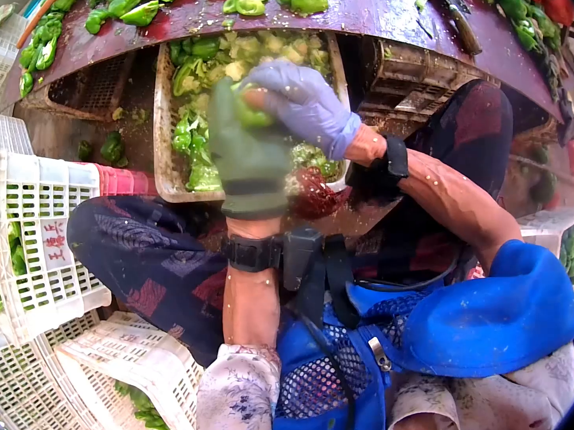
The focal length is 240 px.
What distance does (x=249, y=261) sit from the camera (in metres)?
0.23

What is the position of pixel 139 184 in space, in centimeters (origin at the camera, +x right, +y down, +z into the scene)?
(-42.3, -8.6, 60.1)

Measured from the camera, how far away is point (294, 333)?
0.889 ft

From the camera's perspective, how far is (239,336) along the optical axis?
0.789 feet

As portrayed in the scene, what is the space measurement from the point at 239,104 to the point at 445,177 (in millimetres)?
224

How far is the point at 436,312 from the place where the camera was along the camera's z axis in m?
0.14

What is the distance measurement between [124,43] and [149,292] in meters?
0.47

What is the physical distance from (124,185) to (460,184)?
2.237 ft

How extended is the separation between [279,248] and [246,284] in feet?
0.17

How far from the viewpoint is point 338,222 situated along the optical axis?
0.67 m

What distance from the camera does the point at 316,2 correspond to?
26.5 cm

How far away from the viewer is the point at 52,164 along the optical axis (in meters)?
0.30

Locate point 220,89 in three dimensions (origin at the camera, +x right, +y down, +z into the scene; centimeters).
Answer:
(-6.3, -12.4, 20.8)

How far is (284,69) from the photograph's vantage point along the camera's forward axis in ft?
0.66

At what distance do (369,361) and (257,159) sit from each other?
20.0 cm

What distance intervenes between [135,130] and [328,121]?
0.77 m

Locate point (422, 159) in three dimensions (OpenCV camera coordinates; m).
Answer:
(0.147, -0.056, 0.226)

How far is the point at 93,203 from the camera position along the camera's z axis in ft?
0.82
